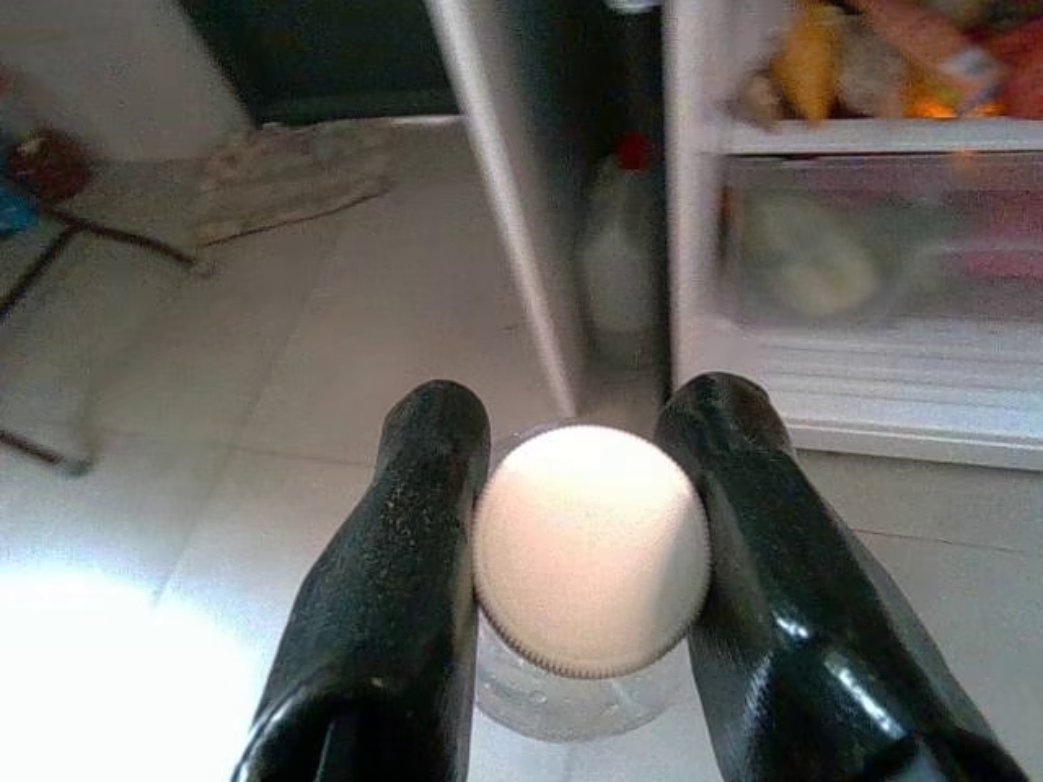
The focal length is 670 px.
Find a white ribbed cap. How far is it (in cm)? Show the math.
Location: (592, 541)
Edges: (592, 427), (592, 676)
Span in the image = 676 - 427 = 249 px
True span ≈ 2.8 cm
Distance = focal length × true span / span in the image = 670 × 2.8 / 249 = 7.5 cm
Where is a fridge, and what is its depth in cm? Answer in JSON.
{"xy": [900, 406], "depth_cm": 70.1}
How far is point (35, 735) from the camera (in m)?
0.803
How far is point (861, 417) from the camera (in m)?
0.704
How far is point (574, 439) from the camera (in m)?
0.080
